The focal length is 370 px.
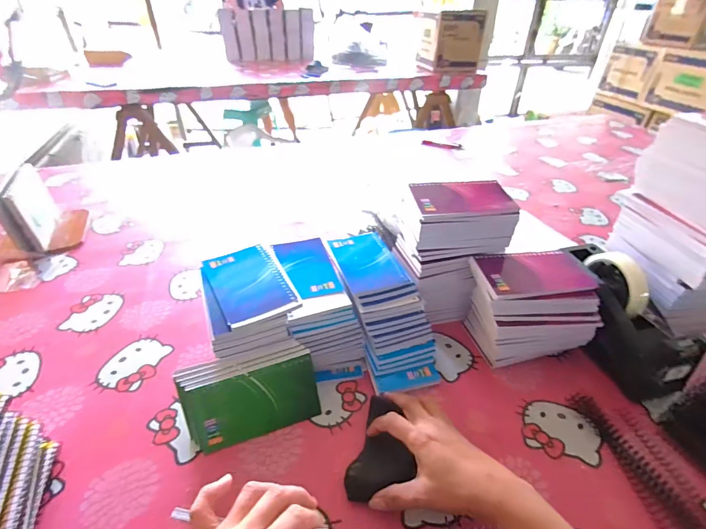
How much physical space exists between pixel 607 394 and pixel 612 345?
0.060 meters

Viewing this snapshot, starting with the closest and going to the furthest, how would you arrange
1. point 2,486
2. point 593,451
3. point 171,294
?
point 2,486
point 593,451
point 171,294

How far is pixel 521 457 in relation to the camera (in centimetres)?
39.5

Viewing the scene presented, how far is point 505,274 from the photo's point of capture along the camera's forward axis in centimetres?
50.9

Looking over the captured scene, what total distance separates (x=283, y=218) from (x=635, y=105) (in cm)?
232.3

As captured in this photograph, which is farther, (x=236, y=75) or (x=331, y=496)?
(x=236, y=75)

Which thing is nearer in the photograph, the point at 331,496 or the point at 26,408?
the point at 331,496

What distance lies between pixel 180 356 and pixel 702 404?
651 mm

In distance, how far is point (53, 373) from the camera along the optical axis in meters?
0.477

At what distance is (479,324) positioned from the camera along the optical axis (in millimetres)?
509

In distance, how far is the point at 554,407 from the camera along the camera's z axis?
0.441 metres

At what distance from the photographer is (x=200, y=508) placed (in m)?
0.275

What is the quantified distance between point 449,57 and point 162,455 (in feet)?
7.334

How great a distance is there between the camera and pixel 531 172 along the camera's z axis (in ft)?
3.313

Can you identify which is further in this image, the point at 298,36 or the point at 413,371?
the point at 298,36

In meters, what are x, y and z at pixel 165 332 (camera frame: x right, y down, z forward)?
(-0.268, 0.098, 0.529)

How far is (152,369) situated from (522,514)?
1.448 feet

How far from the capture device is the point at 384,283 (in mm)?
482

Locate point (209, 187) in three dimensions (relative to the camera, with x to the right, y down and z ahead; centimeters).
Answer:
(-39.2, -21.0, 100.6)

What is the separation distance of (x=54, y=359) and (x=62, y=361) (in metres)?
0.013

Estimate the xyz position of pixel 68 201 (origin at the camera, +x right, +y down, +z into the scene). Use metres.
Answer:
(-0.620, -0.137, 0.807)

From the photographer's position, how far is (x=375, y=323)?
46.3cm

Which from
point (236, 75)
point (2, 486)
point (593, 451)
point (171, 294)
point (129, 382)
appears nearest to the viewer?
point (2, 486)
